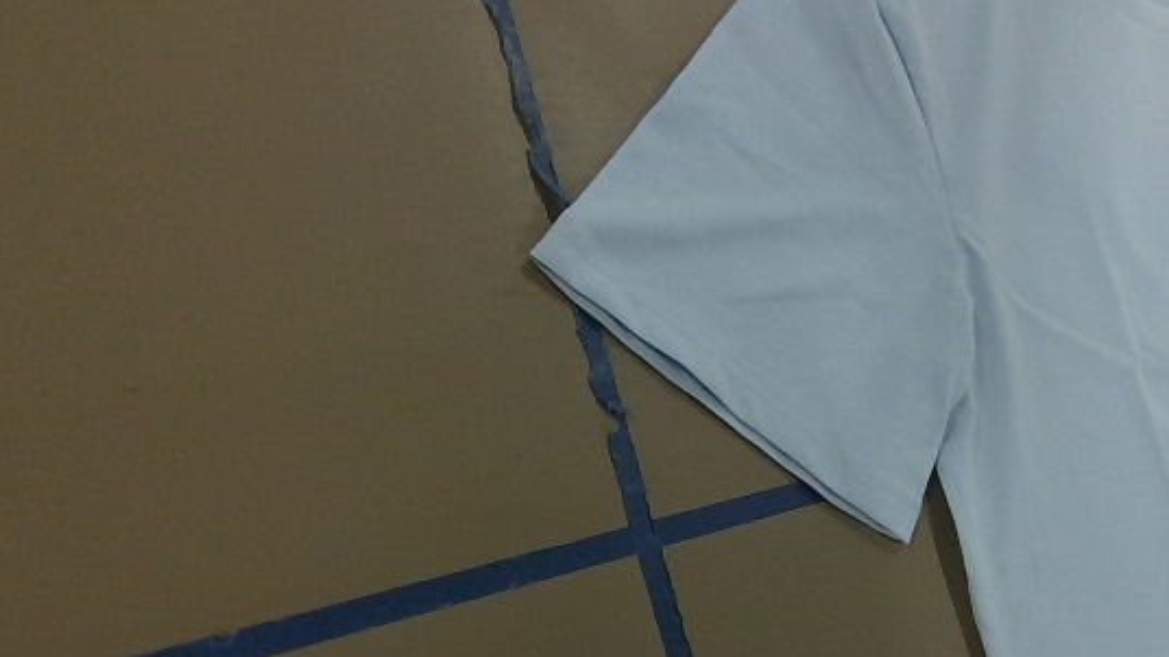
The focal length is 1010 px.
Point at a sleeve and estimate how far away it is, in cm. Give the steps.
Position in the image: (764, 243)
Endpoints: (672, 83), (971, 324)
Size in pixels = √((971 - 672)² + (324 - 83)²) = 384 px
Real size ≈ 16.1 cm
Distance = focal length × real size / size in pixels = 1010 × 16.1 / 384 = 42.3 cm
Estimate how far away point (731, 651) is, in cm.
35.6
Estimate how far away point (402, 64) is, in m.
0.352
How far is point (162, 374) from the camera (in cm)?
29.6
